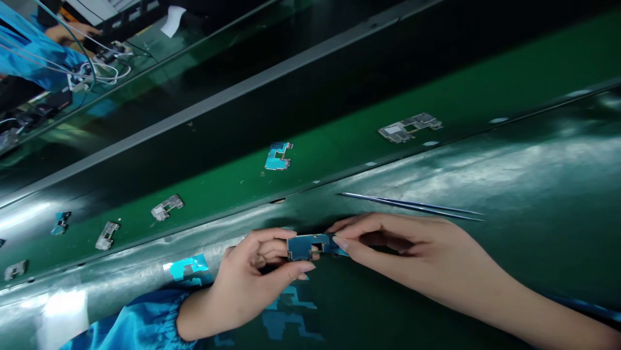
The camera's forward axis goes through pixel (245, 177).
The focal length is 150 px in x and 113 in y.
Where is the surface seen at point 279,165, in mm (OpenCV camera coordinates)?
(56, -27, 257)

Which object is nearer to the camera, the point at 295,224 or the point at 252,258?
the point at 252,258

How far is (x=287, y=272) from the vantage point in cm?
16.3

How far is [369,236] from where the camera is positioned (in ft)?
0.571

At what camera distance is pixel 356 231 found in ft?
0.507

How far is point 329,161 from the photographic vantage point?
0.239 m

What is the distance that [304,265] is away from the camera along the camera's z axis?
0.538 ft

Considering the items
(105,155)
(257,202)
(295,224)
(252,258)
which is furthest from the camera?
(105,155)

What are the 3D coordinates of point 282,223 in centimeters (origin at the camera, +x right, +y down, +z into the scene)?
(5.2, 8.7, 22.1)

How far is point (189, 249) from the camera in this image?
0.248 metres

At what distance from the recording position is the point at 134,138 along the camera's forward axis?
15.30 inches

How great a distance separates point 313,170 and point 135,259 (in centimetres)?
36.6

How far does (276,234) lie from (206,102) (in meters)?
0.384

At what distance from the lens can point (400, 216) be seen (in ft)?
0.451

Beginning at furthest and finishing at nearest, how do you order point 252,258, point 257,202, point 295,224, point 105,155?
1. point 105,155
2. point 257,202
3. point 295,224
4. point 252,258

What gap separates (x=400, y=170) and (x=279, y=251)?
0.685ft

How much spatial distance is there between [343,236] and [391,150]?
0.586 ft

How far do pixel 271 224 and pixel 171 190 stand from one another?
217 millimetres

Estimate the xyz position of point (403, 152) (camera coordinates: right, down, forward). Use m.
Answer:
(0.220, -0.046, 0.215)

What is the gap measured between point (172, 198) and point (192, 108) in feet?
0.895

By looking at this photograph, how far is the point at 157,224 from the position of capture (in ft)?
0.964

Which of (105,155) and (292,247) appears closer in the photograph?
(292,247)
